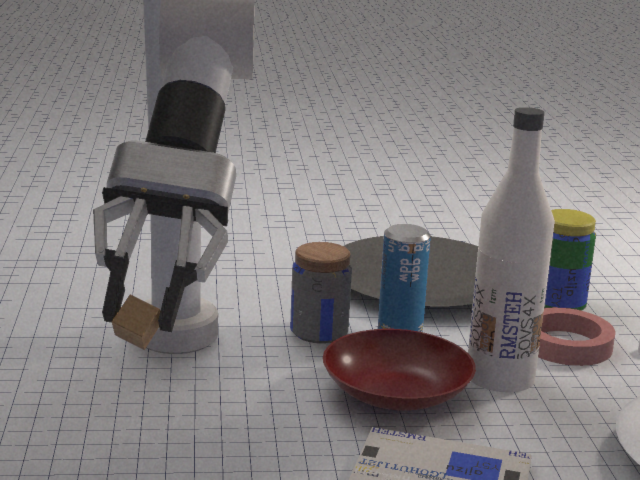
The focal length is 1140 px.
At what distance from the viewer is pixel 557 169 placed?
6.610 ft

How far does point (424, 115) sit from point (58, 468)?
1447mm

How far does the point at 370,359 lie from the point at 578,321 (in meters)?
0.28

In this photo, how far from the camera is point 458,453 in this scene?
107.9 cm

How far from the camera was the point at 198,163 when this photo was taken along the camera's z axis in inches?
35.59

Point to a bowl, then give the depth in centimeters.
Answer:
(398, 368), 125.3 centimeters

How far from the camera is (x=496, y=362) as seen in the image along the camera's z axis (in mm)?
1212

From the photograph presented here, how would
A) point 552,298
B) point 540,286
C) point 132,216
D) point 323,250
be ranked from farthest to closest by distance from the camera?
point 552,298, point 323,250, point 540,286, point 132,216

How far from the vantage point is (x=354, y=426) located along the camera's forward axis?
1141mm

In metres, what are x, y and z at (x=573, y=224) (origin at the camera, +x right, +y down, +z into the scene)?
(0.307, -0.019, 1.377)

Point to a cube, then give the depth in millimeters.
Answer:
[136,322], 847 millimeters

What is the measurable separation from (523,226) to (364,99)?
132.6 centimetres

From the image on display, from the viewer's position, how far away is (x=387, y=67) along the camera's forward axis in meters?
2.77

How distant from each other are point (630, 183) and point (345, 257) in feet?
2.76

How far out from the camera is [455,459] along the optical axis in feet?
3.51

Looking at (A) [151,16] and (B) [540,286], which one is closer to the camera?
(A) [151,16]

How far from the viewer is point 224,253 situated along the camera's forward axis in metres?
1.57

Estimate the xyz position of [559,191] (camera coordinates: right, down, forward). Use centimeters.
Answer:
(40.0, -8.1, 189.5)

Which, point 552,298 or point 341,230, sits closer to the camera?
point 552,298
